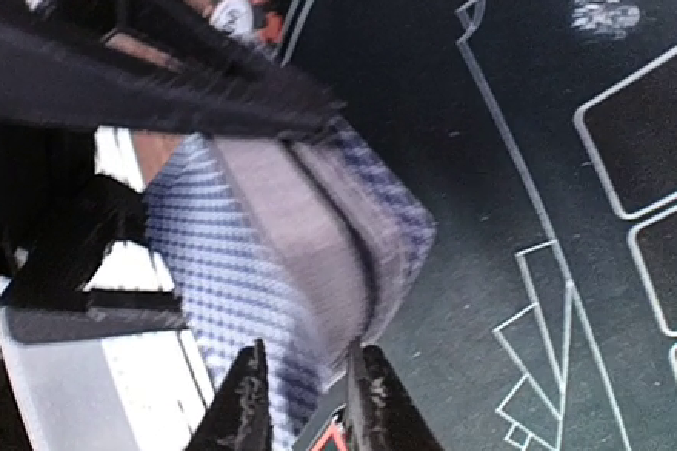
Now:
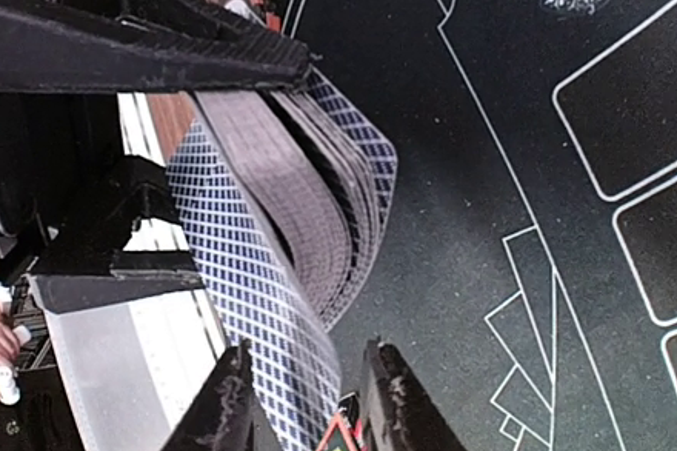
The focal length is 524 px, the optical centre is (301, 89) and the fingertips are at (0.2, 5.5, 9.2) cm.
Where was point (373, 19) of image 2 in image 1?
[388, 27]
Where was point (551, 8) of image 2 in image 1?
[579, 31]
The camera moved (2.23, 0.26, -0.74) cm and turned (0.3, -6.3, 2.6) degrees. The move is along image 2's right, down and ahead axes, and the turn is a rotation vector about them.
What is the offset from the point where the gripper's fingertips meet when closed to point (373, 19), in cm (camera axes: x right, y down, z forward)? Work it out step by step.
In image 1: (388, 27)
Lens distortion: small
With the camera's turn undone = (388, 27) rotated by (-0.3, 6.3, -2.6) degrees = (446, 23)
Parallax in x = 446 - 373 = 73 px
Pixels from centre = 446 - 301 = 145 px
Depth = (focal length · move right - pixels from centre · move ahead) / parallax = (524 · 2.23 - 145 · (-0.74)) / 73 = (1168.52 - (-107.3)) / 73 = 1275.82 / 73 = 17.5 cm
Right of the camera = (x - centre x) · depth / focal length = (373 - 301) · 17.5 / 524 = 2.4 cm
Down from the camera = (y - centre y) · depth / focal length = (19 - 89) · 17.5 / 524 = -2.3 cm
From the fingertips = (right, down, depth) - fingertips = (2.4, -2.3, 17.5) - (0.2, 5.5, 9.2) = (2.2, -7.8, 8.3) cm
Would closing now pinch that exact spot? no
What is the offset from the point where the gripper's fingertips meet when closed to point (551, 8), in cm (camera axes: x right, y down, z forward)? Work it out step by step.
In image 1: (579, 31)
Lens distortion: too large to triangulate
Depth by eye ≈ 12.5 cm
Right of the camera ≈ 6.5 cm
Down from the camera ≈ -2.1 cm
From the fingertips = (right, down, depth) - fingertips = (6.5, -2.1, 12.5) - (0.2, 5.5, 9.2) = (6.3, -7.6, 3.3) cm
Would closing now pinch that exact spot? no
